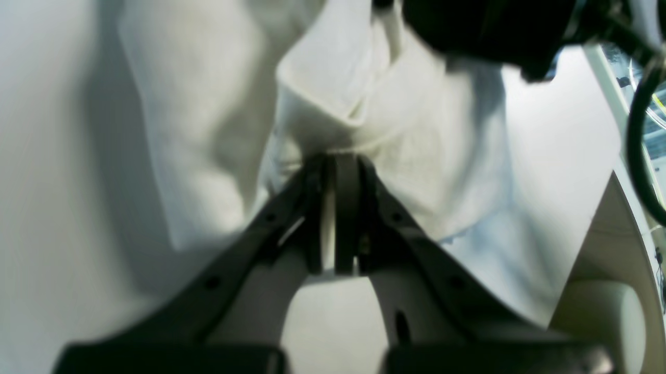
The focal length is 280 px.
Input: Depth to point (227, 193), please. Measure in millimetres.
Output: Looks like 121 millimetres.
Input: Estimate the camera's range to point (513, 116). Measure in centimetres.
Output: I'd say 27.4 centimetres.
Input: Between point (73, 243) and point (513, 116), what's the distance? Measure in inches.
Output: Around 12.9 inches, point to point.
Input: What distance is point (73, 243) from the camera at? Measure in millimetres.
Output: It's 91 millimetres away.
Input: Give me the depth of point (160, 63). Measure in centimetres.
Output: The depth is 11.5 centimetres.
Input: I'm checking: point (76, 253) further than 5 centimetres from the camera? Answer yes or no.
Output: Yes.
